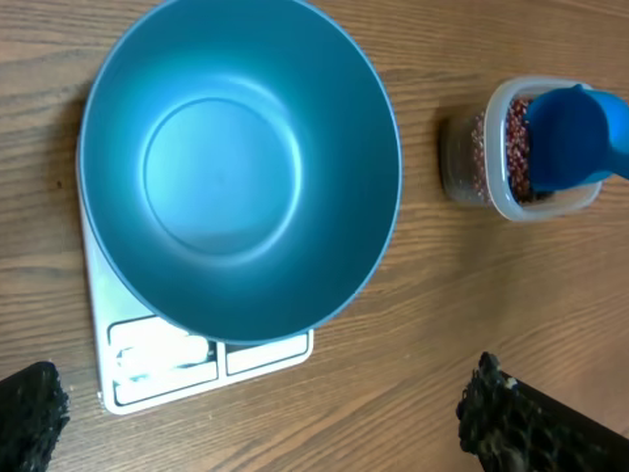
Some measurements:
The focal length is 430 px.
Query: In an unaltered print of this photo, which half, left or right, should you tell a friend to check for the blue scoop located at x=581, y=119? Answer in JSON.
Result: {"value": "right"}
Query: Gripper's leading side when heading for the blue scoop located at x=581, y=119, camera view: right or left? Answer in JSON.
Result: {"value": "right"}
